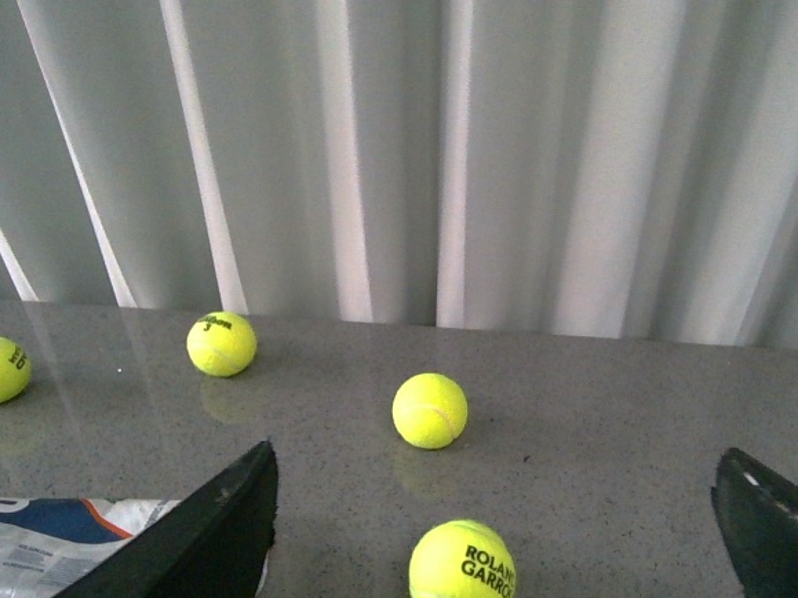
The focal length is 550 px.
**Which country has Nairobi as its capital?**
Nairobi is the capital of Kenya.

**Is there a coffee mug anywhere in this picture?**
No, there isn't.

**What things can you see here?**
I can see four yellow-green tennis balls on a grey speckled surface, a pale grey curtain, part of a printed white and blue item, and dark gripper fingers at the edges.

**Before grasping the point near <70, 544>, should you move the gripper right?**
No.

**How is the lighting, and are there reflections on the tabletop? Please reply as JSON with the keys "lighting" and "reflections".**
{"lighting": "soft and fairly dim", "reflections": true}

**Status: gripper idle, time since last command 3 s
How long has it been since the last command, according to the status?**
It has been 3 s since the last command.

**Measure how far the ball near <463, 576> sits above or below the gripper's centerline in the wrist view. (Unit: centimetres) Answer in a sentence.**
Move 21.8 centimetres down.

